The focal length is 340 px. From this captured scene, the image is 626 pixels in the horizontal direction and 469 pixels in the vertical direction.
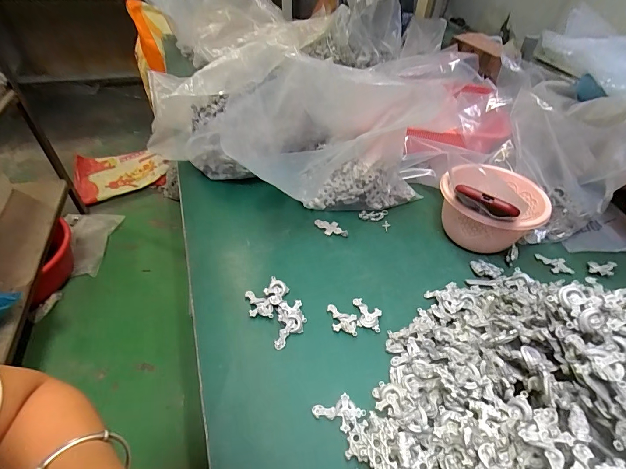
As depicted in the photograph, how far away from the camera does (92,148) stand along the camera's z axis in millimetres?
2263

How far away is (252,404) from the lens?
1.140 feet

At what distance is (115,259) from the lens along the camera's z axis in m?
1.429

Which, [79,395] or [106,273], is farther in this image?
[106,273]

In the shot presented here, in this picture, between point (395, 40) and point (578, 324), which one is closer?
point (578, 324)

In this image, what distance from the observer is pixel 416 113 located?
26.76 inches

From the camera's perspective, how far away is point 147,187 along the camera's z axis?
5.829 feet

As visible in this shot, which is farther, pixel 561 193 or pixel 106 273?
pixel 106 273

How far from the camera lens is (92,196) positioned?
169.0 centimetres

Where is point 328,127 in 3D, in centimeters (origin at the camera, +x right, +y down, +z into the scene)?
(2.8, -19.2, 61.3)

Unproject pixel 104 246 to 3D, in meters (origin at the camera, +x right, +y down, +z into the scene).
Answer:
(-0.907, 0.054, 1.483)

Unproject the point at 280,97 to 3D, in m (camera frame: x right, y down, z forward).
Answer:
(-0.049, -0.209, 0.520)

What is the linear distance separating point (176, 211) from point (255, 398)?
1.456m

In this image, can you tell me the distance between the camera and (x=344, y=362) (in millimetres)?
386

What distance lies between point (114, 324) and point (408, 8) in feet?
4.893

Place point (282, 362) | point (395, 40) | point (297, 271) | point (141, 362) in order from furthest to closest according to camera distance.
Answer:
point (141, 362), point (395, 40), point (297, 271), point (282, 362)

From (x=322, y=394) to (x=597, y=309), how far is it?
0.857ft

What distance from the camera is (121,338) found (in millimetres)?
1220

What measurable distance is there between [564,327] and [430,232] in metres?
0.285

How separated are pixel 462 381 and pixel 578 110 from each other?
2.027 ft

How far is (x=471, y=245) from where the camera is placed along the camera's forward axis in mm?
515

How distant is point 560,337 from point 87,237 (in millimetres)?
1706

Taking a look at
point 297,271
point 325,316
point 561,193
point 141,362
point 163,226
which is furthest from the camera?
point 163,226
